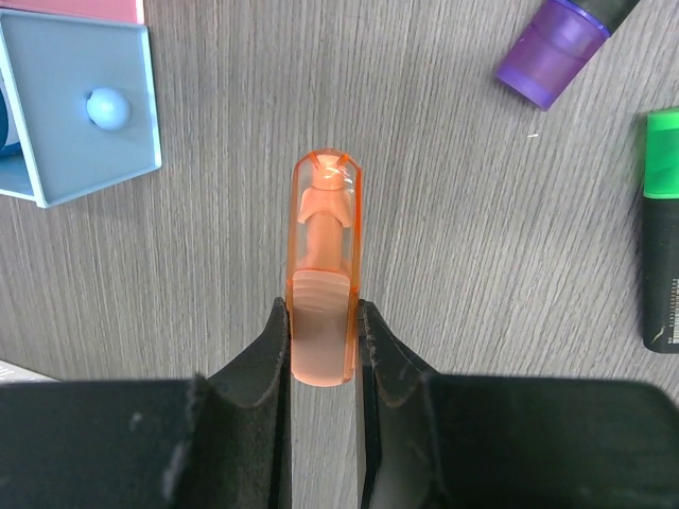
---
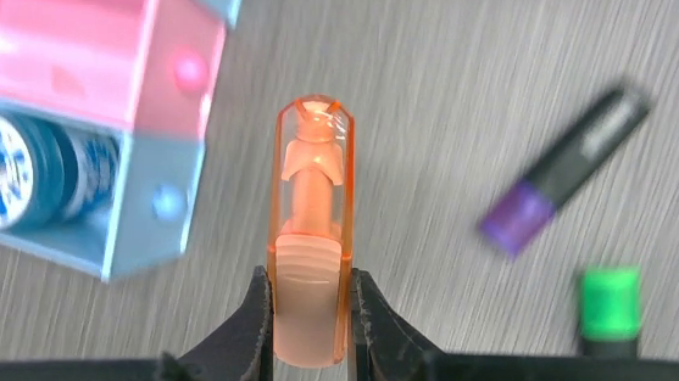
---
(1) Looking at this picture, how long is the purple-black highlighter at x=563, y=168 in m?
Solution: 0.112
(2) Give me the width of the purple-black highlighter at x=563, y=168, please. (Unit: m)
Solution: 0.027
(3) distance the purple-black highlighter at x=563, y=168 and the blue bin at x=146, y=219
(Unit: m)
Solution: 0.221
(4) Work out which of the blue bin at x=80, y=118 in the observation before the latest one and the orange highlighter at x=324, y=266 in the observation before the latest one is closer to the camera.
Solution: orange highlighter
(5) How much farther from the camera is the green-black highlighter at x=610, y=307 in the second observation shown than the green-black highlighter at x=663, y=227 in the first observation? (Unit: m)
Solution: 0.081
